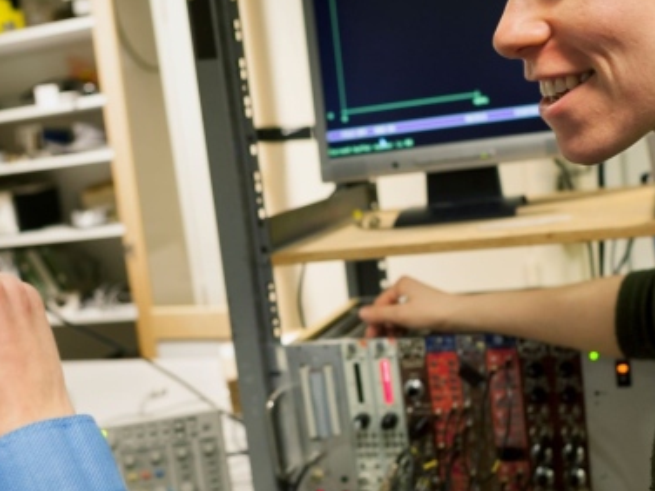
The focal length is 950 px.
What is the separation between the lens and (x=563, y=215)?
1.47 metres

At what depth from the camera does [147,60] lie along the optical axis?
157 inches

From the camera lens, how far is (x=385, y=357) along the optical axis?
4.59ft

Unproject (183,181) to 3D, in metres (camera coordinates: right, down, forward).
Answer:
(-0.55, -0.24, 3.63)

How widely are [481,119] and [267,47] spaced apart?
1720 millimetres

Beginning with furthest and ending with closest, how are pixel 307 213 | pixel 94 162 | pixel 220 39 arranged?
1. pixel 94 162
2. pixel 307 213
3. pixel 220 39

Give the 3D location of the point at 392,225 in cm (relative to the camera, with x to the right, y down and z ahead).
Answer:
(11, -3, 162)

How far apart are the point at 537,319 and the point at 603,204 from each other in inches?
12.7

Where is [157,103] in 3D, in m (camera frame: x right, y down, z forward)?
(-0.72, -0.60, 4.06)

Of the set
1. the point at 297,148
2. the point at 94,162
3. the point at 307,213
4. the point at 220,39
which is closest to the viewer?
the point at 220,39

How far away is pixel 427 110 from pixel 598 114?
819 millimetres

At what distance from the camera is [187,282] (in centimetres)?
414

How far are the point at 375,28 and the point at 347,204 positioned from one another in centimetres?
32

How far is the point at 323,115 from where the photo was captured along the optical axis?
5.68ft

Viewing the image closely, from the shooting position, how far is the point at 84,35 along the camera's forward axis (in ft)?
12.8

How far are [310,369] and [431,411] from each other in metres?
0.19

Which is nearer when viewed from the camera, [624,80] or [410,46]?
[624,80]

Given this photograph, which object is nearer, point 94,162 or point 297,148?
point 297,148

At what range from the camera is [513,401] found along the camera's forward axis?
53.8 inches

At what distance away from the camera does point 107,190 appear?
13.3 feet

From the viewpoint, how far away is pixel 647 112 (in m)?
0.87

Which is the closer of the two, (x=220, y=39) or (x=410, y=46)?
(x=220, y=39)

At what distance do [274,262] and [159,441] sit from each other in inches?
13.8
